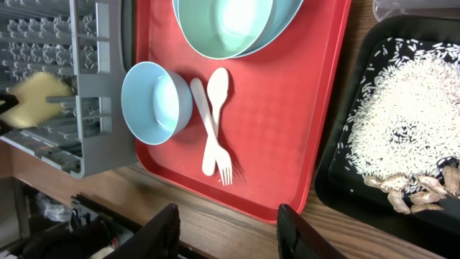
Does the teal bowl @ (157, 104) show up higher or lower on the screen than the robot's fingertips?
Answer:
higher
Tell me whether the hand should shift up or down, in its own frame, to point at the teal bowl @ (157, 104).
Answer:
down
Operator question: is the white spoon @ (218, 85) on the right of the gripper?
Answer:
no
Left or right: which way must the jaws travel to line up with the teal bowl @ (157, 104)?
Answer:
left
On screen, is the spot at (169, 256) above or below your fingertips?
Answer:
below
